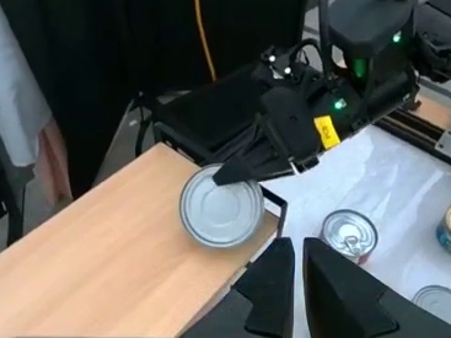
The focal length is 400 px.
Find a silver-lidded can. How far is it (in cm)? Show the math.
Pixel: (220, 207)
Edge pixels: (183, 191), (257, 225)
Size in the image = sqrt((257 - 183)**2 + (225 - 191)**2) = 81 px
True size ~ 8.2 cm
Depth = focal length * true size / size in the image = 400 * 8.2 / 81 = 40.5 cm
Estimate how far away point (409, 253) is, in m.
0.63
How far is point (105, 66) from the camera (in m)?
1.59
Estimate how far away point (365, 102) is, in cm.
36.6
